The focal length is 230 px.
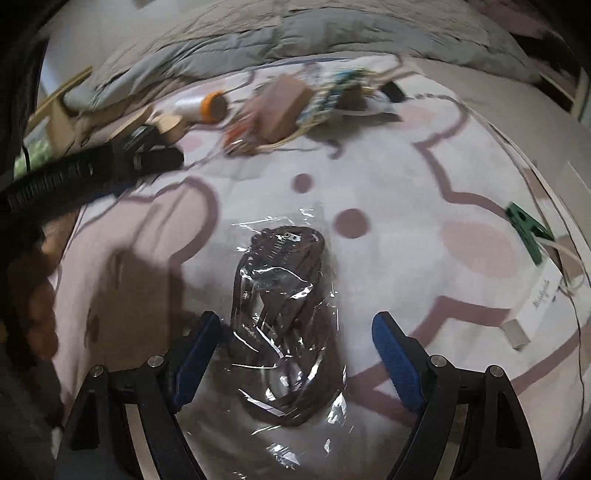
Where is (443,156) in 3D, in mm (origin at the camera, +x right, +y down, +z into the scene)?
(128, -86, 157)

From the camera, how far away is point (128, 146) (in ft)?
0.657

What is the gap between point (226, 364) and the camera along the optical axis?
0.358 feet

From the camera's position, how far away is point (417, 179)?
0.151 m

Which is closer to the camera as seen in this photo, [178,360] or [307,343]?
[178,360]

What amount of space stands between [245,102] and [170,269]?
25.8cm

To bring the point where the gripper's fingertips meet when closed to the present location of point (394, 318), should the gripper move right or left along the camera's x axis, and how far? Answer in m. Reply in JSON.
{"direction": "right", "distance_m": 0.050}

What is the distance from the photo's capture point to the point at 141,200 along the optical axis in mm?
200

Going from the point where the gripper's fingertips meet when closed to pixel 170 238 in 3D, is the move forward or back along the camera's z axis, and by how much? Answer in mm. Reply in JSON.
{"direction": "forward", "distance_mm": 33}

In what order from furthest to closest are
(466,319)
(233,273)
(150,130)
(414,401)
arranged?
(150,130), (233,273), (466,319), (414,401)

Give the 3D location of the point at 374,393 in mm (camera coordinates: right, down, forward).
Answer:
(37, 67, 92)

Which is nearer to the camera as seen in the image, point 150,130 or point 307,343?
point 307,343

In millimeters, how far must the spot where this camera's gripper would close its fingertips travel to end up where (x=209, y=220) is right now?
100

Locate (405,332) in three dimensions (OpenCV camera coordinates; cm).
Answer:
(5.6, 4.0, 10.4)

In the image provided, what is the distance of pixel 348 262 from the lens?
130mm

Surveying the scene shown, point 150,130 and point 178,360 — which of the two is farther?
point 150,130

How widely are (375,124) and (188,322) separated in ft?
0.785

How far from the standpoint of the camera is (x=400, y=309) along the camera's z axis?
0.111 metres

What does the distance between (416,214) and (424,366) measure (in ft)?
0.338

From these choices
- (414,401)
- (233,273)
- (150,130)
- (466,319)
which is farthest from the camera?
(150,130)

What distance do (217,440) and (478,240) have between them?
19.9cm

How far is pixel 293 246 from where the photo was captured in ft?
0.416

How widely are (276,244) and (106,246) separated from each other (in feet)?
0.632

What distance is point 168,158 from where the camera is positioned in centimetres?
11.2

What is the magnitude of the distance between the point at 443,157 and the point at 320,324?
0.173 m

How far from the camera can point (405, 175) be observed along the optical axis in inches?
6.11

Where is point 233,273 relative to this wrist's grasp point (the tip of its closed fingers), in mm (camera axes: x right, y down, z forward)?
(-41, -24, 9)
